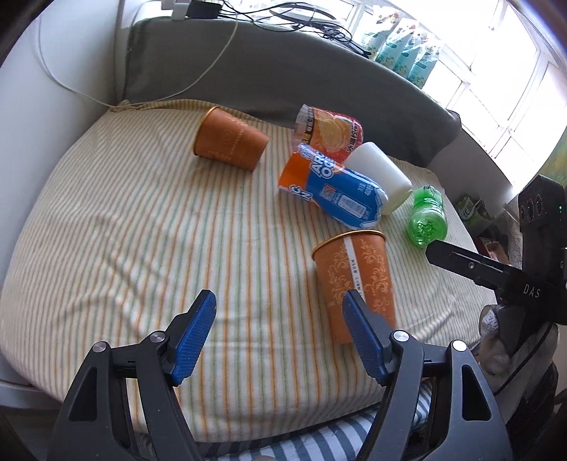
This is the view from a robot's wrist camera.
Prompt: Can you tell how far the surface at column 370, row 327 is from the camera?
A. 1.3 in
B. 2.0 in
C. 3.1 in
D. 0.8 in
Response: C

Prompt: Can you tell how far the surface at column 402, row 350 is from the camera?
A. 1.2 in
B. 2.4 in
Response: B

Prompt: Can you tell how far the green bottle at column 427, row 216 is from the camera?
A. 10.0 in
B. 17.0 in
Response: A

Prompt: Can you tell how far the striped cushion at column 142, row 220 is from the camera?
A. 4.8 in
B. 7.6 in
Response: B

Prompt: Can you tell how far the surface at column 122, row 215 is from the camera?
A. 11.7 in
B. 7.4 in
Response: B

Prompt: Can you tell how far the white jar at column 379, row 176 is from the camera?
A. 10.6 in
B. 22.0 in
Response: A

